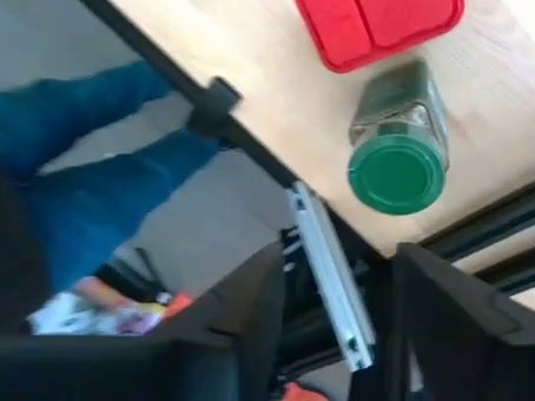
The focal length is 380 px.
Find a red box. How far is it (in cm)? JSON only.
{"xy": [378, 19], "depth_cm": 16.2}
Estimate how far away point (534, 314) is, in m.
0.066
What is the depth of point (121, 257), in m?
1.765
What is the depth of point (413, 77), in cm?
21.9
